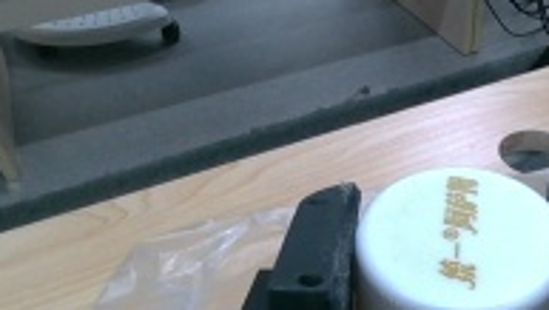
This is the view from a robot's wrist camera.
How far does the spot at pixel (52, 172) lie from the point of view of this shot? 146.4 cm.
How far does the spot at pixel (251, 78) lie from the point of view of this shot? 169.1 cm.
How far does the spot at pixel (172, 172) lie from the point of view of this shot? 141.2 cm.
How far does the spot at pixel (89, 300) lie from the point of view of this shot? 33.6 cm.
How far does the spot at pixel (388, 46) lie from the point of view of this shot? 174.4 cm.
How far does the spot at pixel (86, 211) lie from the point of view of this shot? 39.3 cm.
